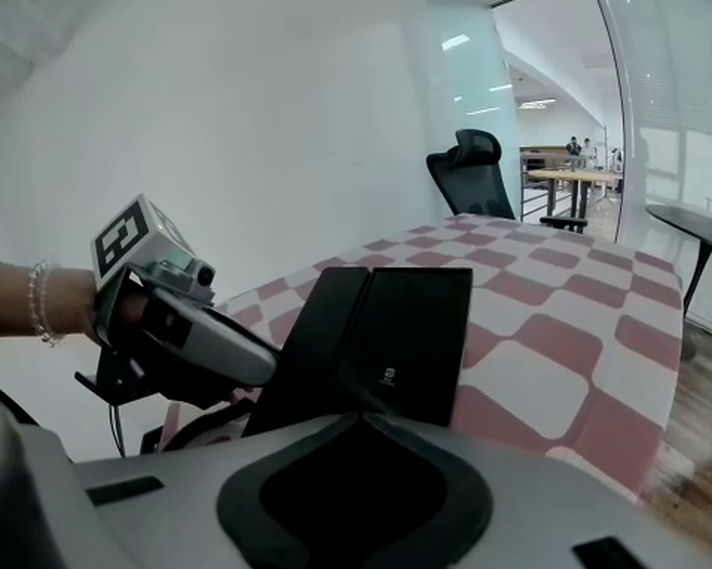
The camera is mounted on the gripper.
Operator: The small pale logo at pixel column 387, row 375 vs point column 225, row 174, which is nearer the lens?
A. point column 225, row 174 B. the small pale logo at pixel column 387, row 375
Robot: B. the small pale logo at pixel column 387, row 375
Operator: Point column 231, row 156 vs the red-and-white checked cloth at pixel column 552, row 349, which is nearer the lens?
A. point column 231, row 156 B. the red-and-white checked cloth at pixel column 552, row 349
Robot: B. the red-and-white checked cloth at pixel column 552, row 349
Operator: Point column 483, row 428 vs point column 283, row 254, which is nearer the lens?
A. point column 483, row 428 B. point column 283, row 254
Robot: A. point column 483, row 428
